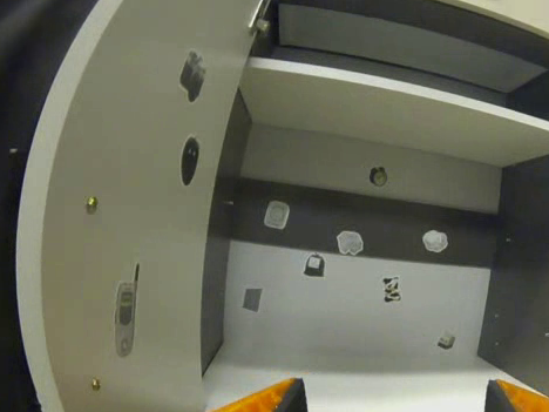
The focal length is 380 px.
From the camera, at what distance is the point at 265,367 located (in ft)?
1.738

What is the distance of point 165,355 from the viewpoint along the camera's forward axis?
25.5 centimetres

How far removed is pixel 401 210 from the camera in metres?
0.626

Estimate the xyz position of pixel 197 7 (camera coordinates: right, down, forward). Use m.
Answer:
(-0.061, -0.142, 0.211)

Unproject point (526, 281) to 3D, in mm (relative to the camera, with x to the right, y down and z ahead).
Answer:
(384, 136, 476)

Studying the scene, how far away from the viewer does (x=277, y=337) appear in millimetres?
630

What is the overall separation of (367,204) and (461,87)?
1.061 ft

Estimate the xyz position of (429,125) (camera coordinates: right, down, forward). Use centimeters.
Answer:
(21.7, -13.6, 49.5)

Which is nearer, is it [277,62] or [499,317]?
[277,62]

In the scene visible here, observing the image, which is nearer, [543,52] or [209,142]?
[209,142]

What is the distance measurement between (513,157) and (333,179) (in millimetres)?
320

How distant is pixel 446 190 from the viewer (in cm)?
62.0

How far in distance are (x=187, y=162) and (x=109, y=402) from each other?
191 millimetres

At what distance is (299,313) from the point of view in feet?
2.066

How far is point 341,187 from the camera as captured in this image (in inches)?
25.26

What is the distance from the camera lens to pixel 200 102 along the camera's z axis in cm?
27.6

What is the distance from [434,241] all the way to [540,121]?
309mm

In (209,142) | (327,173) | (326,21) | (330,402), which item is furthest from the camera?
(327,173)

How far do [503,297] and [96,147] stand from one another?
633mm

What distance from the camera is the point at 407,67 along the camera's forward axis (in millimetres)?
627

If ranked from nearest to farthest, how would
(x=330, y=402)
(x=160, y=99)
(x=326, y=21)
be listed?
(x=160, y=99)
(x=330, y=402)
(x=326, y=21)

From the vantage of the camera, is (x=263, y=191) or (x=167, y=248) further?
(x=263, y=191)

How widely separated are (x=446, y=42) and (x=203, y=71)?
0.435 m
